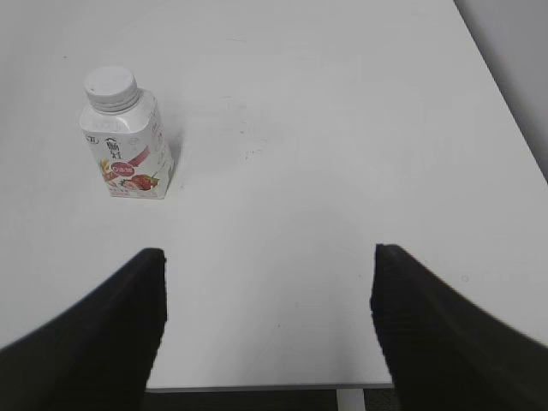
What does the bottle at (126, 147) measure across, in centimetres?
6
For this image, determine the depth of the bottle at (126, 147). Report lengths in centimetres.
36
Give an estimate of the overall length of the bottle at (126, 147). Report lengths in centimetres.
13
